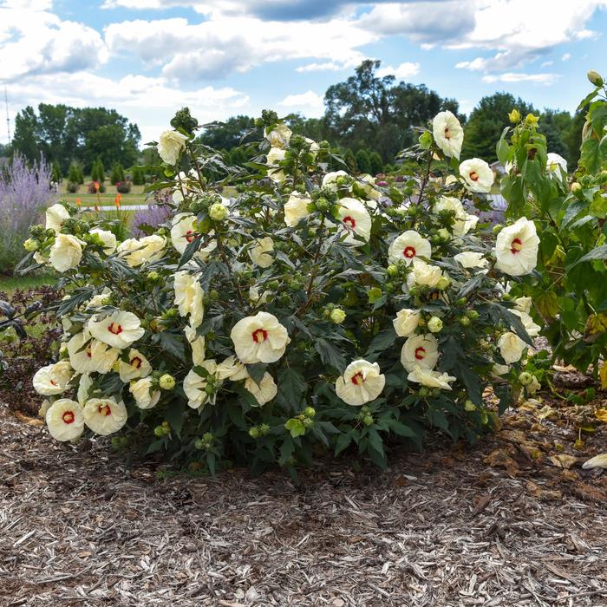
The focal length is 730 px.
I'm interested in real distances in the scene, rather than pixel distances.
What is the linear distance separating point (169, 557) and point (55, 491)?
2.64ft

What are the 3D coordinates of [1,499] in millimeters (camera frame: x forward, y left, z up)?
(3119, 1289, -834)

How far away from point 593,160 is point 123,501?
2679 millimetres

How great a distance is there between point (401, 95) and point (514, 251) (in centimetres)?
4549

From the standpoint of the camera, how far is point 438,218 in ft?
10.8

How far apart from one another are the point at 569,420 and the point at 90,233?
266 centimetres

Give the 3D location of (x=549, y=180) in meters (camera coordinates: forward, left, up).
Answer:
(3.52, -1.18, 0.59)

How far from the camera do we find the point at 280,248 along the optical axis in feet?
9.41

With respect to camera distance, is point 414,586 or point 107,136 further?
point 107,136

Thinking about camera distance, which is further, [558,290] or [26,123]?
[26,123]

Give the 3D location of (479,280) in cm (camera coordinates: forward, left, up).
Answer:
(280, -68, 9)

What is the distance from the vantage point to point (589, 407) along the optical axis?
411 centimetres

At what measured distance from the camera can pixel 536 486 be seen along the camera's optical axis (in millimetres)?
3105

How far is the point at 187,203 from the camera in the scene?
328cm

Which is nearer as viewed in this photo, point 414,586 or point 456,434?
point 414,586

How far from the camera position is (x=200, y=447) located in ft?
9.52

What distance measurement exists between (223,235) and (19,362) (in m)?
2.46

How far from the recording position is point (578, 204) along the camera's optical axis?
301cm

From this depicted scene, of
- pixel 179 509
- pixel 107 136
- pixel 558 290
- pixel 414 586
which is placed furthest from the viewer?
pixel 107 136

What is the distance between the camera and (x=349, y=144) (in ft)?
147

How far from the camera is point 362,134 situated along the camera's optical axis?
44906mm

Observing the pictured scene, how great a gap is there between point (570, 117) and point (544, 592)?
155ft

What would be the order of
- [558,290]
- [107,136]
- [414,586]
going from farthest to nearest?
[107,136]
[558,290]
[414,586]
